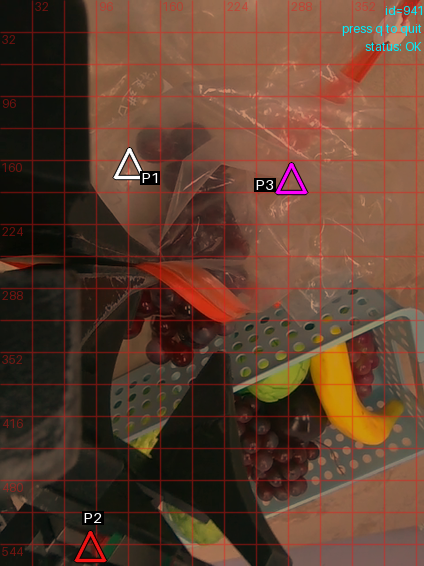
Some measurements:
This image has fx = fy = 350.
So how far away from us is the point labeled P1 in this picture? About 22.7 centimeters.
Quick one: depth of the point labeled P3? 25.0 centimeters from the camera.
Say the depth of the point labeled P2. Maybe 10.0 centimeters.
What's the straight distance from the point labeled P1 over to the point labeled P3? Approximately 11.5 centimeters.
